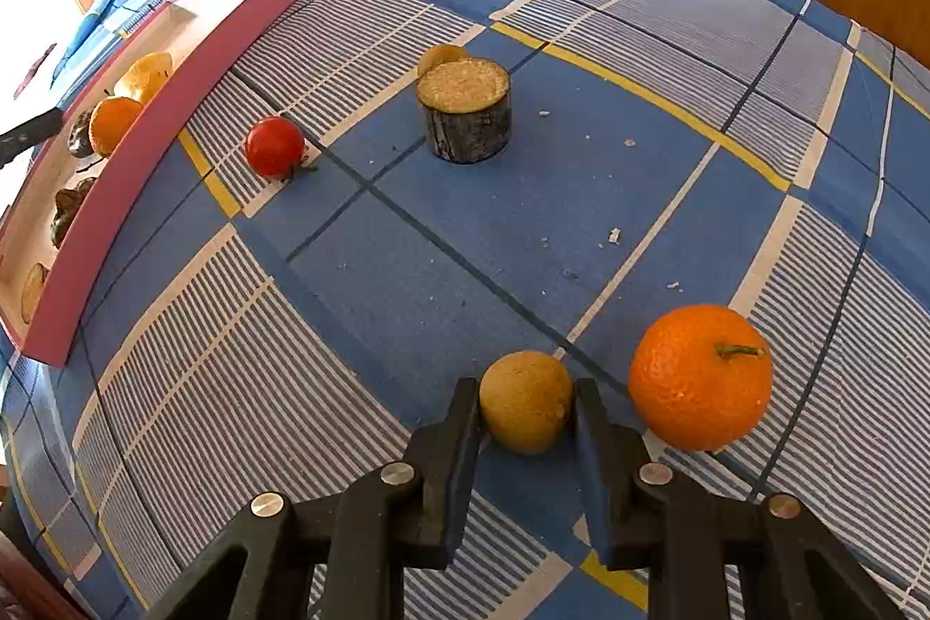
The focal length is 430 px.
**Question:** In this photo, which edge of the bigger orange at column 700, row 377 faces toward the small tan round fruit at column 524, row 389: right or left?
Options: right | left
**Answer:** left

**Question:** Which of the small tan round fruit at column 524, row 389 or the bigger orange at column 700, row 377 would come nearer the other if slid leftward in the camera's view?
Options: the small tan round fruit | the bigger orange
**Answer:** the bigger orange

